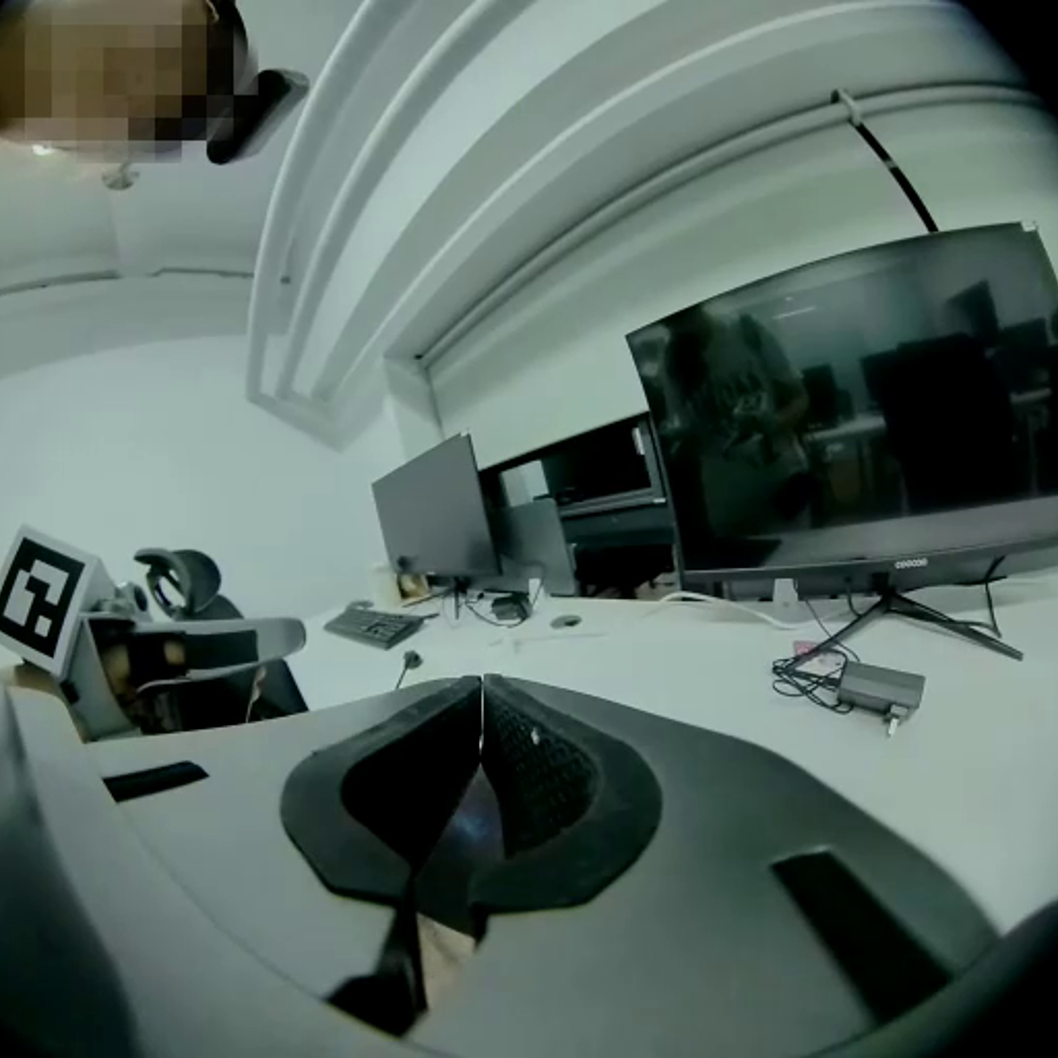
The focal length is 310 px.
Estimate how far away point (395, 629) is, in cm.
75.4
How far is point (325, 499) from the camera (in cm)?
168.4
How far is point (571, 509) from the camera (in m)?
1.048
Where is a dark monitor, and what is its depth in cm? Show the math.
Location: (428, 505)
Opposite edges: (419, 458), (446, 574)
Size in pixels = √((446 - 419)² + (574 - 458)²) = 119 px
Physical size ≈ 34.1 cm
Distance from the camera = focal length × physical size / size in pixels = 310 × 34.1 / 119 = 88.8 cm
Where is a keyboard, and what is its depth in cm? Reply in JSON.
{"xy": [368, 627], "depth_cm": 80.9}
